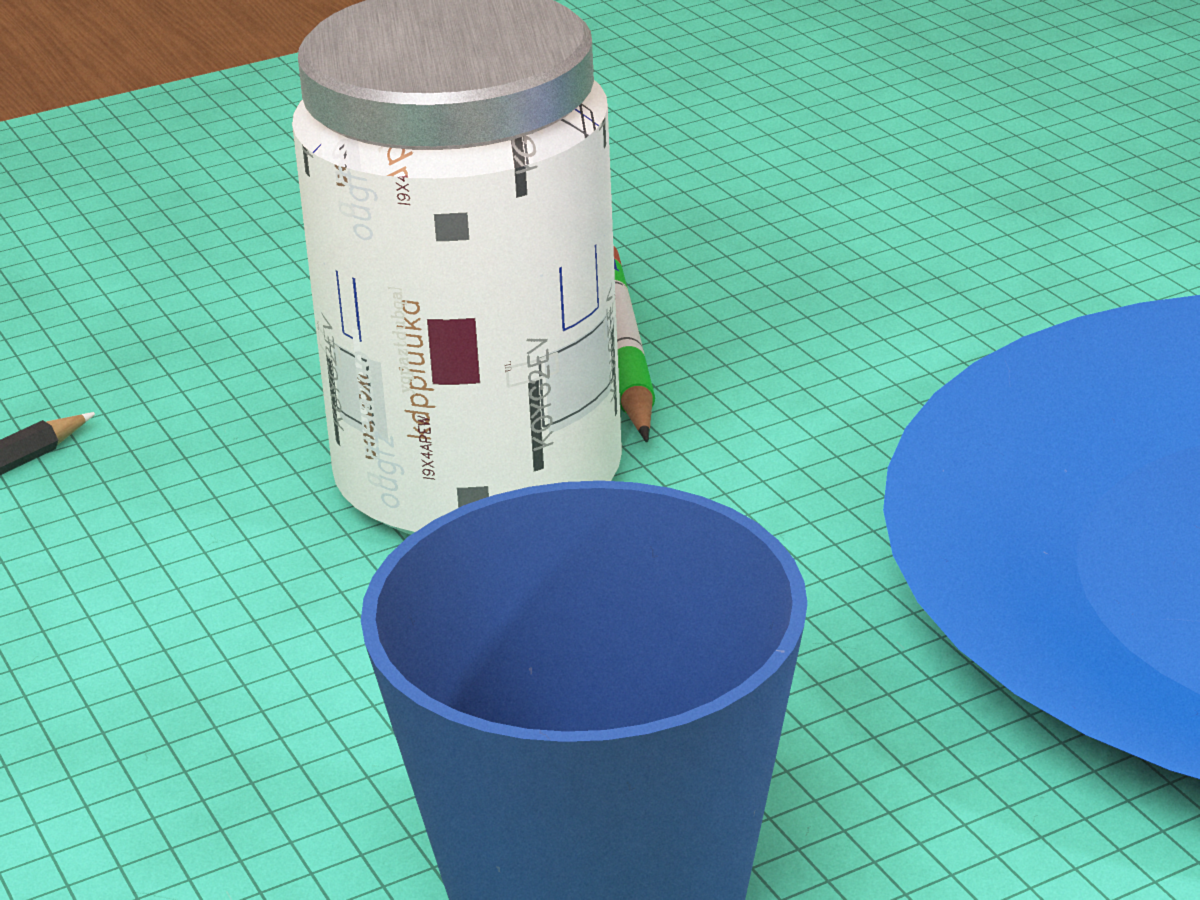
The range from the camera to the spot at pixel x=1171, y=588 is 24 inches.
In camera coordinates, the cup at x=588, y=655 has a depth of 21 inches.
The spot at pixel x=1049, y=259 sits 31 inches from the camera.
Measured point to point, the cup at x=588, y=655 and the jar at x=459, y=251 are 5 inches apart.
